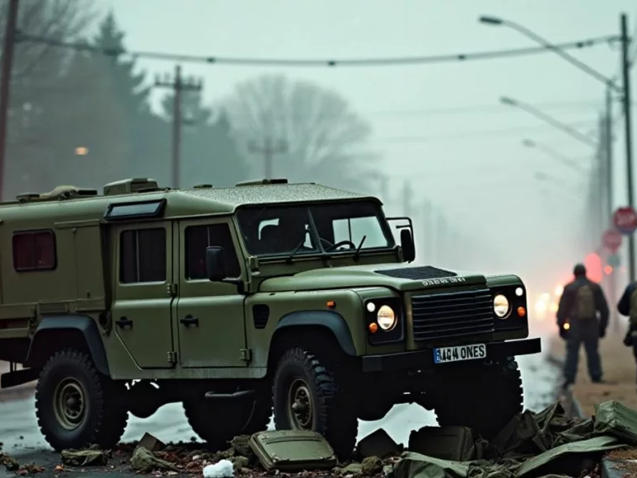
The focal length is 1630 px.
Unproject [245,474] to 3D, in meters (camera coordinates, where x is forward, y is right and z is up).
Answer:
(12.32, -0.55, -1.78)

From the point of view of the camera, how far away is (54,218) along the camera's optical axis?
51.8 feet

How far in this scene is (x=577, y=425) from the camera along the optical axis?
13.1m

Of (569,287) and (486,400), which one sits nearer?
(486,400)

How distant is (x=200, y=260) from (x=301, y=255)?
95 centimetres

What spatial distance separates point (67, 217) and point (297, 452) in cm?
445

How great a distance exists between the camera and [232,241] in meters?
14.1

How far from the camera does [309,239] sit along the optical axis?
46.9ft

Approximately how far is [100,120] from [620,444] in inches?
2686

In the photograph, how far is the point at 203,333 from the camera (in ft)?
46.4

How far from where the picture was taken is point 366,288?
12708mm

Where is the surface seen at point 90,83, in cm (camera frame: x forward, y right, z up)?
(7687, -1076, 732)

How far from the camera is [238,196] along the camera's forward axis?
14.5 meters

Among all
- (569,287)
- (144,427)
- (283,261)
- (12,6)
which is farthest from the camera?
(12,6)

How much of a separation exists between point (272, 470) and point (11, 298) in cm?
493

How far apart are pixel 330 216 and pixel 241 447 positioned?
2.50 metres

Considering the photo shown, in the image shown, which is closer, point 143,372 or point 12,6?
point 143,372

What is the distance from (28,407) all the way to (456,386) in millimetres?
10615

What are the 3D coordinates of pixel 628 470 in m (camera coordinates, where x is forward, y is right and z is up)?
(10.73, 2.05, -1.53)

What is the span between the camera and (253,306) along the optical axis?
13.6m

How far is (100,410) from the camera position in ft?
49.9

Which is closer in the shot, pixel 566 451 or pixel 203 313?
pixel 566 451

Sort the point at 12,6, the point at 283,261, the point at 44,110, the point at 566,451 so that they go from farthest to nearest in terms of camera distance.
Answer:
the point at 44,110, the point at 12,6, the point at 283,261, the point at 566,451
